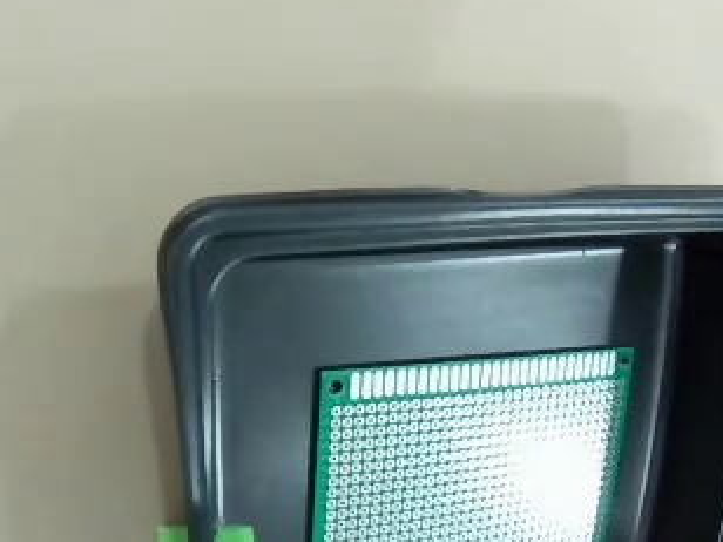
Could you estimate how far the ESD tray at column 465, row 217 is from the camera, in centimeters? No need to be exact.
I'd estimate 14 cm.
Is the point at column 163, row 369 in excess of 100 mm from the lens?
yep
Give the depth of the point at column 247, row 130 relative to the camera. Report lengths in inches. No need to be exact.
The point at column 247, row 130 sits about 6 in away.
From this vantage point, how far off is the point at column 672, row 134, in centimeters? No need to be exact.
It's roughly 20 cm from the lens.
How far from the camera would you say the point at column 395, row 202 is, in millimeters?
The depth is 135 mm.
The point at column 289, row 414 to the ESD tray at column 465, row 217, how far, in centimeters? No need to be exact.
approx 5 cm
